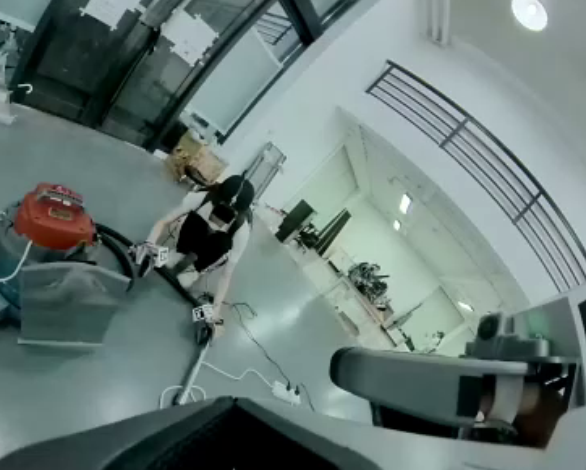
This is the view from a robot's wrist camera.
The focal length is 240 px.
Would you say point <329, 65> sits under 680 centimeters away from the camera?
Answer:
yes
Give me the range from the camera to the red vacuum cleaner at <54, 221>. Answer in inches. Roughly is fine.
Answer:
about 17 inches
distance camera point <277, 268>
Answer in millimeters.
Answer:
about 3210 millimeters
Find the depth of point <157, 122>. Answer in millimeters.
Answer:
about 2580 millimeters
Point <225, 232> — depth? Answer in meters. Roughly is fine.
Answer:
about 1.30 meters
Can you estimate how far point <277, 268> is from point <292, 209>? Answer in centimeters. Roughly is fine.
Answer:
about 263 centimeters
